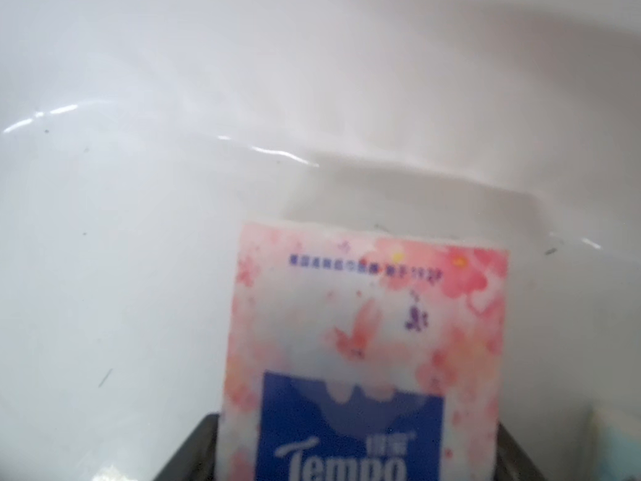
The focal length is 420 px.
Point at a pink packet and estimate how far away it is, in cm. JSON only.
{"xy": [365, 342], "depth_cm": 6.6}
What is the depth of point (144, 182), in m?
0.11
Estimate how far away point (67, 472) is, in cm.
10.8
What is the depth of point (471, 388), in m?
0.07
